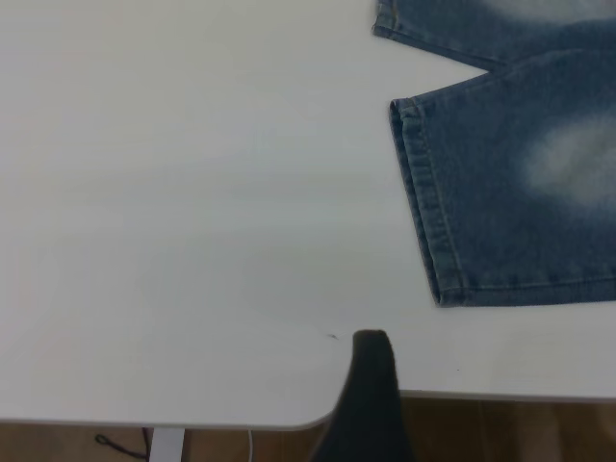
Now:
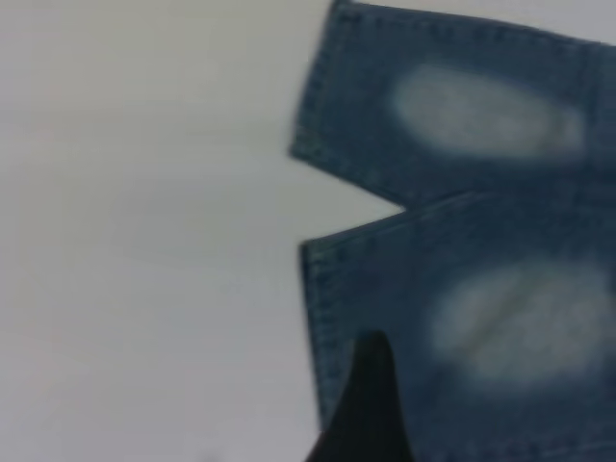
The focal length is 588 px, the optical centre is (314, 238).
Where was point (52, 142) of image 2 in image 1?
[174, 36]
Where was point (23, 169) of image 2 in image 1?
[152, 59]
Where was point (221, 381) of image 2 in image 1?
[330, 210]
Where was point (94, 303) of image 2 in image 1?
[219, 155]
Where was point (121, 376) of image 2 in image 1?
[246, 208]
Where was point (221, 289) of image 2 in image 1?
[323, 139]
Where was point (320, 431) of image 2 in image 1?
[421, 243]
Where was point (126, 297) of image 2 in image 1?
[244, 149]
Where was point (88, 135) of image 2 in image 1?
[202, 28]
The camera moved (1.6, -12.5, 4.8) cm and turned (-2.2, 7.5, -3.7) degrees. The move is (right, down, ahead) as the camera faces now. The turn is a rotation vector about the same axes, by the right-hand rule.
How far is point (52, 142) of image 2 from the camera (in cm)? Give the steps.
Same point in image 1: (174, 36)
Lens distortion: small
With the camera's turn undone = (174, 36) rotated by (2.2, -7.5, 3.7) degrees = (102, -10)
Disparity in y = -10 - 142 = -152 px
Pixels from centre = -10 - 238 = -248 px
Depth = (focal length * move down - pixels from centre * move ahead) / disparity = (588 * (-12.5) - (-248) * 4.8) / (-152) = (-7350 - (-1190.4)) / (-152) = -6159.6 / (-152) = 40.5 cm
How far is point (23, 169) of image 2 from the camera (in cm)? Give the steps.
Same point in image 1: (152, 59)
Lens distortion: small
With the camera's turn undone = (152, 59) rotated by (2.2, -7.5, 3.7) degrees = (76, 12)
Disparity in y = 12 - 169 = -157 px
Pixels from centre = 12 - 238 = -226 px
Depth = (focal length * move down - pixels from centre * move ahead) / disparity = (588 * (-12.5) - (-226) * 4.8) / (-157) = (-7350 - (-1084.8)) / (-157) = -6265.2 / (-157) = 39.9 cm
